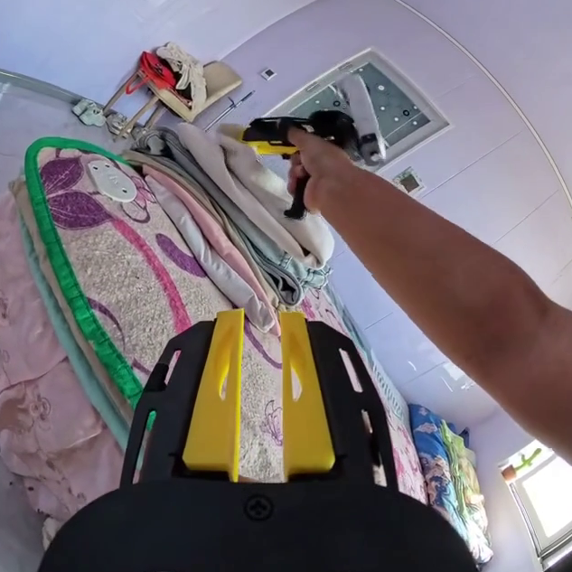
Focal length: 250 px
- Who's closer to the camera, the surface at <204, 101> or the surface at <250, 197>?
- The surface at <250, 197>.
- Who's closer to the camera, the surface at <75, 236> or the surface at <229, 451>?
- The surface at <229, 451>.
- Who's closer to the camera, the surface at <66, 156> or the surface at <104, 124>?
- The surface at <66, 156>.
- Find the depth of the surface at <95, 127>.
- 127.6 cm.
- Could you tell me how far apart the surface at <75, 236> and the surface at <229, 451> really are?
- 23.1 cm.
